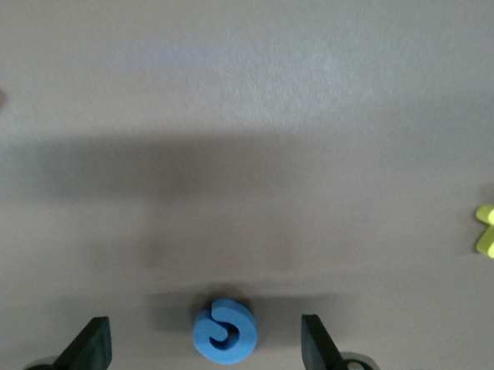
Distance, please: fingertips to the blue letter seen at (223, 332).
about 1.1 centimetres
